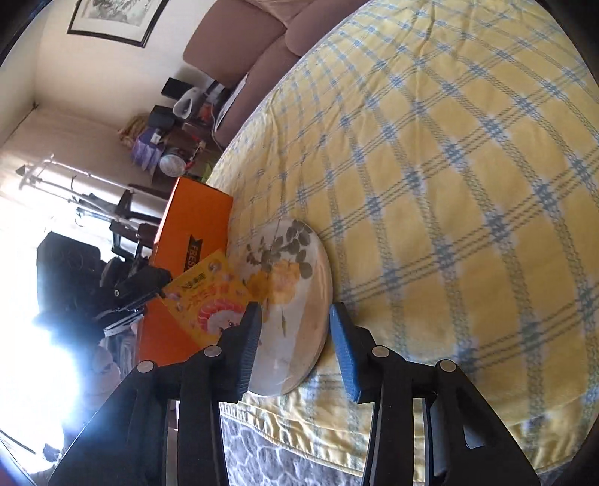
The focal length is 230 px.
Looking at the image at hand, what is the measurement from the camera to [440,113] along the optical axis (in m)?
0.097

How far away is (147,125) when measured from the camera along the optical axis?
4.660 feet

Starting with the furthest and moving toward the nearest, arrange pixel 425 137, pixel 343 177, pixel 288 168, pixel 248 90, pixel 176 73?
pixel 176 73 > pixel 248 90 > pixel 288 168 > pixel 343 177 > pixel 425 137

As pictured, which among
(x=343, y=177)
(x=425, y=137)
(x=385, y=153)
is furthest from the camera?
(x=343, y=177)

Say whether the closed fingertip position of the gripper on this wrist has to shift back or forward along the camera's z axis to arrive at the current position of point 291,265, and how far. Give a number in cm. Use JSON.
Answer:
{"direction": "forward", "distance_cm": 3.1}

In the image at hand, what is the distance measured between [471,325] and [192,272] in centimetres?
17.1

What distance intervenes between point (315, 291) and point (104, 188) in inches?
70.10

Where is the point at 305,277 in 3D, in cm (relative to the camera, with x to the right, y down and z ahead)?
(0.7, 1.9, 14.4)

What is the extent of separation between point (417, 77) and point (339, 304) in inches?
6.51

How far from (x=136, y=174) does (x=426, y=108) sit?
80.10 inches

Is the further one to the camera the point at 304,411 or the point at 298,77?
the point at 298,77

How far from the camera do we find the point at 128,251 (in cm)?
123.6

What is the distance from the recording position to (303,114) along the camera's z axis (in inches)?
9.24

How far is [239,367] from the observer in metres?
0.072

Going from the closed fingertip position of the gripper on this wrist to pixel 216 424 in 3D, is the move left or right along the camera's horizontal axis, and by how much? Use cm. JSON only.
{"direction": "left", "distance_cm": 2.2}

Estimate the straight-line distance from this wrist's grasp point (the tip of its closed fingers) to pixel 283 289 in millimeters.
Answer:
31

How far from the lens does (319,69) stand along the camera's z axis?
242mm

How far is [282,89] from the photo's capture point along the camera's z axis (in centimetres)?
31.5

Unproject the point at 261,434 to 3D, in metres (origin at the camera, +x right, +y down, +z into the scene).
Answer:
(-0.025, 0.143, 0.133)

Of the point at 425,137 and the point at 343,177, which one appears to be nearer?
the point at 425,137

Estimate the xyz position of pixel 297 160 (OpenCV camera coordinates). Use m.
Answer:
(0.003, -0.086, 0.213)

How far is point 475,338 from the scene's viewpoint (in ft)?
0.206

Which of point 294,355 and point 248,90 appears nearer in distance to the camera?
point 294,355

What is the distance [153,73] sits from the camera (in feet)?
3.692

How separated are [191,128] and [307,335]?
1215 millimetres

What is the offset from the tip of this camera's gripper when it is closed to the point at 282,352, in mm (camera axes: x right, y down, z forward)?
(-8, 31, 9)

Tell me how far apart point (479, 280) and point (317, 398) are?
0.338 ft
